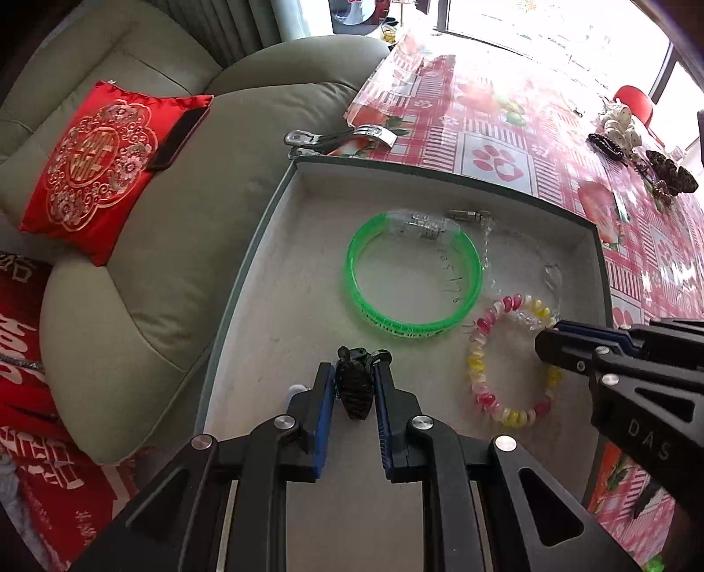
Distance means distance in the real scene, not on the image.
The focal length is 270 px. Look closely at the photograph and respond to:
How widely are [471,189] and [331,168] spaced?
0.286ft

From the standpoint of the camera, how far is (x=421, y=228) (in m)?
0.155

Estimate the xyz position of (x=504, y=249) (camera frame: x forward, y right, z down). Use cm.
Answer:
(15.4, 9.6, -3.3)

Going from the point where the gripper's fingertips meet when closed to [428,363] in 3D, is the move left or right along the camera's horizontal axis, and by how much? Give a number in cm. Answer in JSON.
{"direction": "right", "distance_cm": 3.9}

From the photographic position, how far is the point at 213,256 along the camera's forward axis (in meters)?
0.308

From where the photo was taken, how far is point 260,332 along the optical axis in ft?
0.477

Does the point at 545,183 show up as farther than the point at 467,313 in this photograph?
Yes

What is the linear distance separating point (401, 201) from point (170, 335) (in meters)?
0.306

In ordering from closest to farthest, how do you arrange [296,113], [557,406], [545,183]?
[557,406] → [545,183] → [296,113]

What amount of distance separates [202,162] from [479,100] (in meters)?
0.405

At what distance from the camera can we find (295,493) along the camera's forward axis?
0.118m

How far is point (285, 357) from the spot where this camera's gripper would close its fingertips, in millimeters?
40

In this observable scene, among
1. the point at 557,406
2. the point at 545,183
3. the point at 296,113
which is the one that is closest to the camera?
the point at 557,406

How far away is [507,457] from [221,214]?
372mm

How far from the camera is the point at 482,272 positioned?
0.488 feet

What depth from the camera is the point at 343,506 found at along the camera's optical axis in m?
0.114

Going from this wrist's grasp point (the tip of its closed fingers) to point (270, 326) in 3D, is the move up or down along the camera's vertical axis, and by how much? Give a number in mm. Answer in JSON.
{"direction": "up", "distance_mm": 20}

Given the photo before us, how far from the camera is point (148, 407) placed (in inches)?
10.36

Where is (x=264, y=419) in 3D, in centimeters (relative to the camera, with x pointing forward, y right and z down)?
(13.3, -5.0, 6.5)

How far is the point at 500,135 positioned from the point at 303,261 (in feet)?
0.732

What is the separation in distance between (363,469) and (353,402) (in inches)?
1.55

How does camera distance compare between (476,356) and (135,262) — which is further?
(135,262)

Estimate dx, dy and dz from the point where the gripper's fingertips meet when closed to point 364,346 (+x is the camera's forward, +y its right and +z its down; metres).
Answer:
(0.011, 0.005, -0.010)

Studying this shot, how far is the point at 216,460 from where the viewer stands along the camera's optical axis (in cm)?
6.0

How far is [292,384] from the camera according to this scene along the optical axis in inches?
5.44

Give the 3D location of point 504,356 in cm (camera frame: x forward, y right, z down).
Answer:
(13.3, 8.4, 3.1)

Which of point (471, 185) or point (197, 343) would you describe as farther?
point (197, 343)
